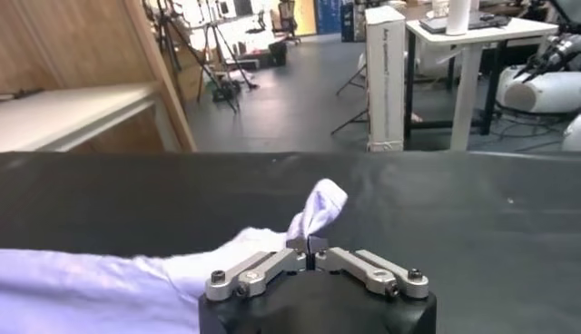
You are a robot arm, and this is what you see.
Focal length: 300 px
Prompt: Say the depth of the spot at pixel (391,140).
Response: 1.120m

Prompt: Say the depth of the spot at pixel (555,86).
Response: 1.985m

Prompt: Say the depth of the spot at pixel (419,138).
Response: 2.116m

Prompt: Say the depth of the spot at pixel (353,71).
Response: 3.927m

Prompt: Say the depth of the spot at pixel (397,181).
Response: 0.363m

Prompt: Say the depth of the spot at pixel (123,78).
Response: 1.407m

